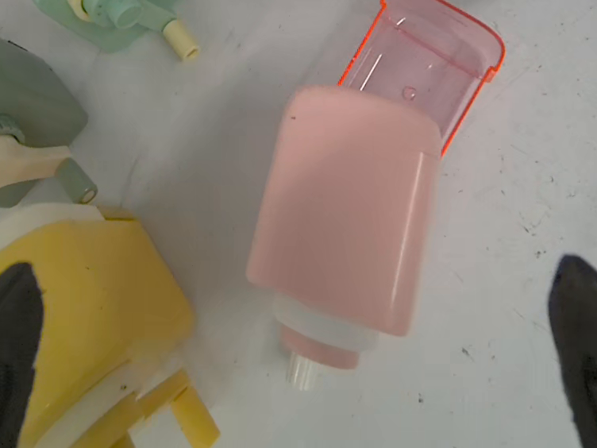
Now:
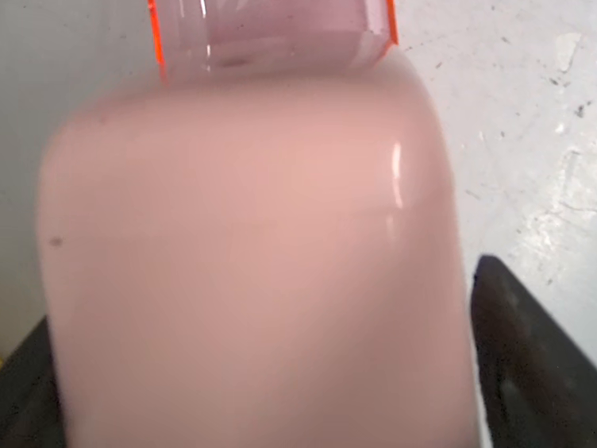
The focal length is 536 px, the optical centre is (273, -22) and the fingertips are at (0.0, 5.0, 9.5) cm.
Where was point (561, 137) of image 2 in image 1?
[524, 266]
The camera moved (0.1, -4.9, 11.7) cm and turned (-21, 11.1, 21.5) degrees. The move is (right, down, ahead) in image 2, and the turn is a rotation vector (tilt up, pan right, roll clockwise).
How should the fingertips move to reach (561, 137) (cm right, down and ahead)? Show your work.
Match in image 1: (524, 266)
Lens distortion: small, but non-square pixels can throw off triangulation
Estimated depth ≈ 13.0 cm
Right of the camera ≈ 7.0 cm
Down from the camera ≈ 3.6 cm
Offset = (right, down, depth) − fingertips = (7.0, 3.6, 13.0) − (0.0, 5.0, 9.5) = (7.0, -1.4, 3.5) cm
Between the fingers? no
